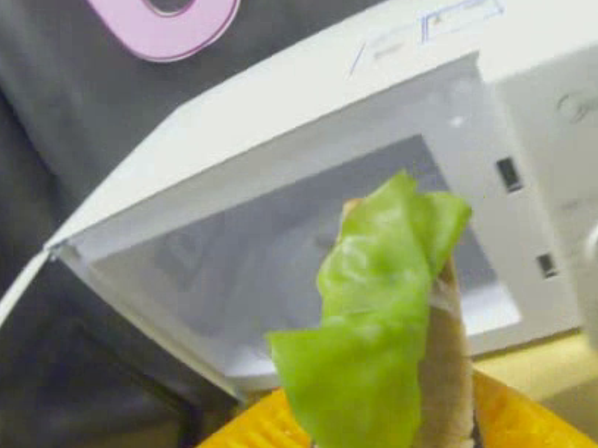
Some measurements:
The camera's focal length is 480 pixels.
Between the surface at (144, 331) and the surface at (193, 9), the one lying at greater depth is the surface at (193, 9).
The surface at (80, 138) is at a depth of 77.2 cm.
From where the picture was taken, the surface at (328, 439) is about 8.8 cm away.
Along the camera's viewing axis, the surface at (504, 323) is 30.4 cm out.
The nearer to the camera, of the surface at (548, 171) and the surface at (55, 144), is the surface at (548, 171).
The distance from the surface at (80, 138) to the surface at (55, 144) is 6.5 cm.
Going straight from the surface at (328, 439) to the surface at (504, 323) covers 25.8 cm.
